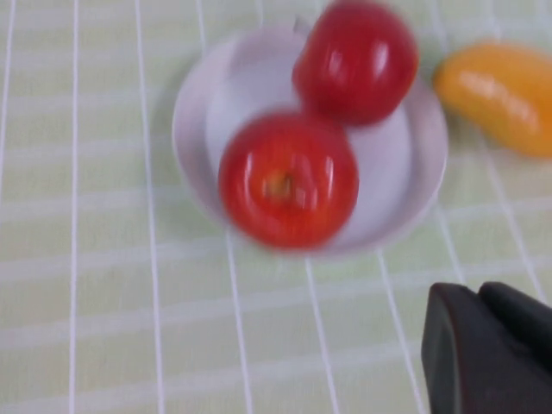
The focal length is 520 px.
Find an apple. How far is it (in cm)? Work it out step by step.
Pixel: (288, 170)
Edges: (219, 169), (357, 189)
Apparent size = √((357 - 219)² + (189 - 169)²) = 139 px
Real size ≈ 7.9 cm
Distance from the camera = focal length × real size / apparent size = 520 × 7.9 / 139 = 29.6 cm
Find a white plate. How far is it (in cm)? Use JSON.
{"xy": [242, 79], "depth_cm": 39.8}
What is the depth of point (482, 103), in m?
0.355
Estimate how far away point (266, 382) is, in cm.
30.1
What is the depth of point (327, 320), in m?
0.320
